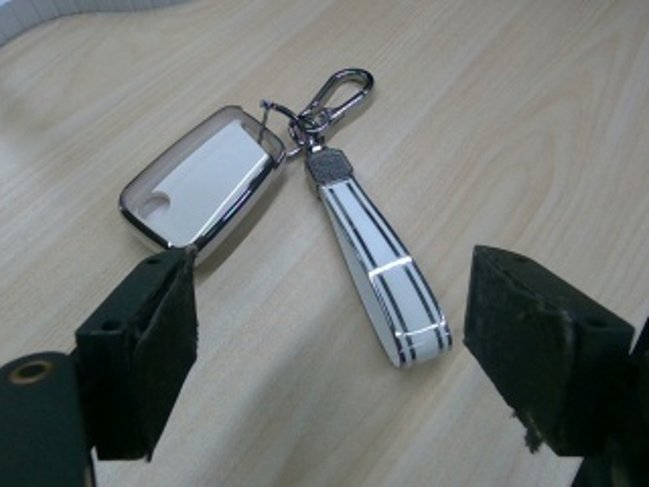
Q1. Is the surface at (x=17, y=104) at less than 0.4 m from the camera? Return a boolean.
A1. true

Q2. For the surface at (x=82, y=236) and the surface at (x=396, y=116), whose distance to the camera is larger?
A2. surface at (x=396, y=116)

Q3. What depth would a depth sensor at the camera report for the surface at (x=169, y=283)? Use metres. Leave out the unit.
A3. 0.084

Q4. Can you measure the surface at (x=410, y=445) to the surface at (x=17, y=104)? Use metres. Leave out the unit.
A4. 0.222

